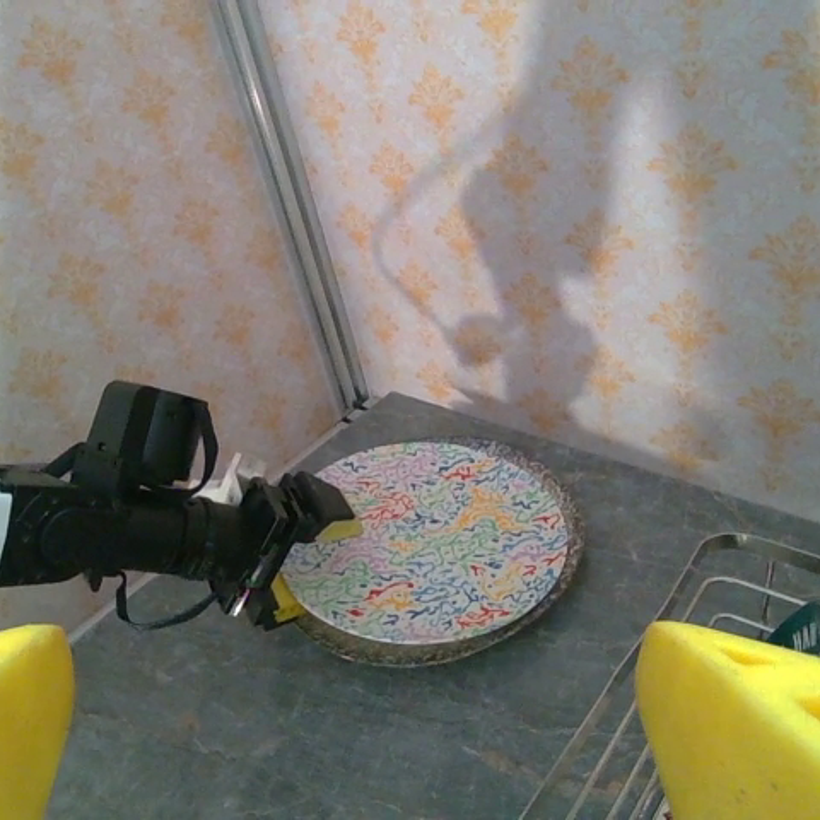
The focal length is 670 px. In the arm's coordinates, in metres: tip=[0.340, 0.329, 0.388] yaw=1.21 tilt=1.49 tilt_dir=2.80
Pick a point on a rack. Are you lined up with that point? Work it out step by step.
Rack: at (605, 773)
Spot straight below the gripper: below the image
Offset right in the image ≈ 0.073 m
Offset up in the image ≈ 0.177 m
Image right, in the arm's axes = (cos(yaw), sin(yaw)) = (cos(1.21), sin(1.21)) = (0.353, 0.936)
Image up, in the arm's axes = (-sin(yaw), cos(yaw)) = (-0.936, 0.353)
Move = offset right × image right + offset up × image up = 0.073 × (0.353, 0.936) + 0.177 × (-0.936, 0.353) = (-0.140, 0.131) m
Target = tip + move = (0.340, 0.329) + (-0.140, 0.131) = (0.200, 0.460) m
Distance to move = √((-0.140)² + 0.131²) = 0.192 m
Lined up (within 0.02 m)? 0.192 ≥ 0.02, so no
